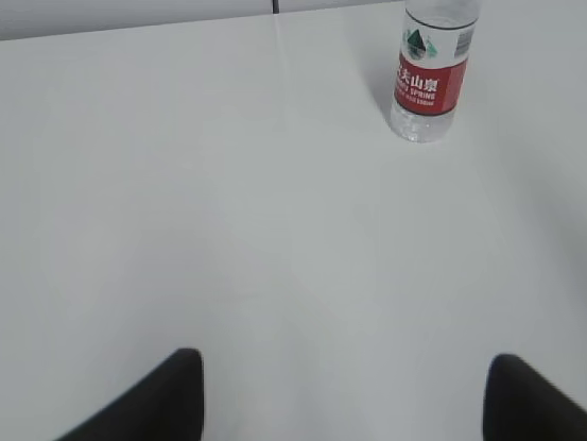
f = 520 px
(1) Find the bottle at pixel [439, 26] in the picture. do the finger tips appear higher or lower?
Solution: In the picture, the finger tips appear lower than the bottle at pixel [439, 26].
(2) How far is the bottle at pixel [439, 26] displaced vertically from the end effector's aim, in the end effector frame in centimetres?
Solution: Target offset 8.0 centimetres up.
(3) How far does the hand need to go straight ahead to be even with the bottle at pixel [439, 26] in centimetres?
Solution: Estimated 35.7 centimetres.
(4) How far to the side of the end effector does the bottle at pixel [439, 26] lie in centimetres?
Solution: That's 7.6 centimetres right.
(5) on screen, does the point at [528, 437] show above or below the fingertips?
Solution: The point at [528, 437] appears below the fingertips in the picture.
